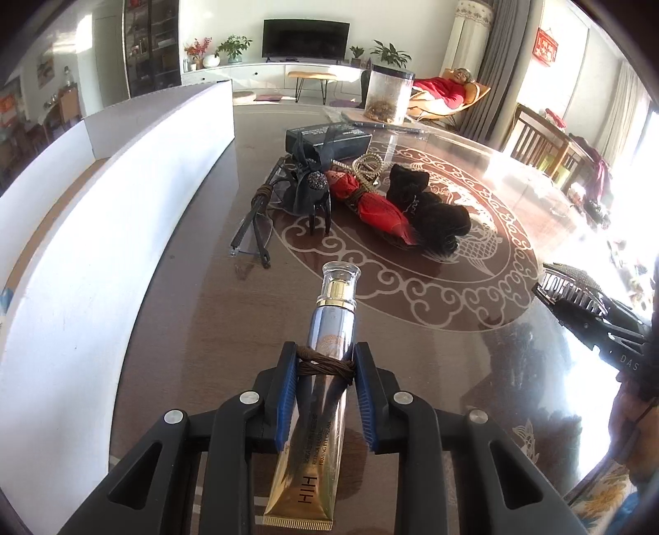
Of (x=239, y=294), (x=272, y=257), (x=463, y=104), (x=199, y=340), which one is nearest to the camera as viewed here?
(x=199, y=340)

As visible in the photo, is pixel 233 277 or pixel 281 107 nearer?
pixel 233 277

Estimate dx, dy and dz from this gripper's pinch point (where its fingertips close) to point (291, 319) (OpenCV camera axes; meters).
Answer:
(-0.022, -0.012, 0.042)

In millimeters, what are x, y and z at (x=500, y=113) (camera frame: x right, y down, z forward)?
(1714, -1670, 1577)

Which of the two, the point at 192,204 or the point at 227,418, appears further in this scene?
the point at 192,204

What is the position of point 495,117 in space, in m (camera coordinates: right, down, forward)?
(1.668, -1.628, 1.624)

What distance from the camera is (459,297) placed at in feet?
0.66

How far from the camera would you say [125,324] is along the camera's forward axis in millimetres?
138

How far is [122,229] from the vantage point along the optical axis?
0.13 metres

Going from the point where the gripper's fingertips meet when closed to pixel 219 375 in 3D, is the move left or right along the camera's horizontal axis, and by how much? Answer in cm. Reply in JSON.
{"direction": "left", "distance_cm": 6.5}

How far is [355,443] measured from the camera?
130 mm

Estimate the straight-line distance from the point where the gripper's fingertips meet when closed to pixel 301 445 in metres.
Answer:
0.05

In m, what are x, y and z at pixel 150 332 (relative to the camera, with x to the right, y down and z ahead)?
(-0.125, 0.034, 0.151)

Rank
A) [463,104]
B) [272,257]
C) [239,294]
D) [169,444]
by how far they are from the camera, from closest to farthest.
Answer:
[169,444], [239,294], [272,257], [463,104]

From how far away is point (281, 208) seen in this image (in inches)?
9.32

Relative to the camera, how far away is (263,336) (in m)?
0.16

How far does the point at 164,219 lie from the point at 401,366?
8.85 inches

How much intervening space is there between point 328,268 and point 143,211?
147 millimetres

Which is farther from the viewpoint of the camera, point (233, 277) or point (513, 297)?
point (513, 297)

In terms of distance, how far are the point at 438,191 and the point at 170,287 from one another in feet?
1.07

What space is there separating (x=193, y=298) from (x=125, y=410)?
0.10 m

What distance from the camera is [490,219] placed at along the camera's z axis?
0.930 ft

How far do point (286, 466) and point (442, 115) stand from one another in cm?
224.2

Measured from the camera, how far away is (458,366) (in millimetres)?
164

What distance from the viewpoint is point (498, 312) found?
196mm

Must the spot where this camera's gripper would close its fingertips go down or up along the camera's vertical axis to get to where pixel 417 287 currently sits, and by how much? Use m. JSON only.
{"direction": "up", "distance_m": 0.033}

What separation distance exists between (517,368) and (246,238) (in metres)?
0.26
